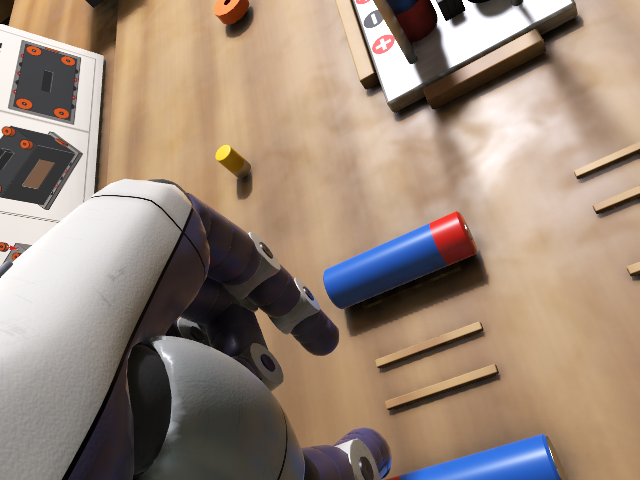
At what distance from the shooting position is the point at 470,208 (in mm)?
270

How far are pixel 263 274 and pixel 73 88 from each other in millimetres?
416

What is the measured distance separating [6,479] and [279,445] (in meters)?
0.052

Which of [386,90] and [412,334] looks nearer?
[412,334]

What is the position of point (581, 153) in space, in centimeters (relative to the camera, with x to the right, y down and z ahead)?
(11.6, -3.9, 25.4)

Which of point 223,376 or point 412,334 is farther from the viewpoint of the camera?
point 412,334

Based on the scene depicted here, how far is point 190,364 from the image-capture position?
0.099 m

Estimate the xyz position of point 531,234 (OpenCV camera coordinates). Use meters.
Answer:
(0.092, -0.002, 0.249)

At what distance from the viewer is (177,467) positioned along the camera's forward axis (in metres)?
0.094

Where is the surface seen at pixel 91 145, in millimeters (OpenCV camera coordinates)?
(-194, -80, 483)

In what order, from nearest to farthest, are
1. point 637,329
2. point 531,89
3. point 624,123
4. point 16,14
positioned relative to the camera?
1. point 637,329
2. point 624,123
3. point 531,89
4. point 16,14

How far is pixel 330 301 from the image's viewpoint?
287mm

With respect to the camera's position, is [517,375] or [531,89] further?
[531,89]

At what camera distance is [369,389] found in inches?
10.08

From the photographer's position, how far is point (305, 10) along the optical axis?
407 millimetres

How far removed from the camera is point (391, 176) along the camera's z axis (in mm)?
302

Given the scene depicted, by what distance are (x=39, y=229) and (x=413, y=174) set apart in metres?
0.280

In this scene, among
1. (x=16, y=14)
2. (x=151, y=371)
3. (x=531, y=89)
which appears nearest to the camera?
(x=151, y=371)

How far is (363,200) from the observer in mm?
305

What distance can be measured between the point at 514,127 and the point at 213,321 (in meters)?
0.181

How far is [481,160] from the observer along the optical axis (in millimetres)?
278

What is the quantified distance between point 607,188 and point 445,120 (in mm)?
91

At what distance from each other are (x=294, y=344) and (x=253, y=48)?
23.7cm
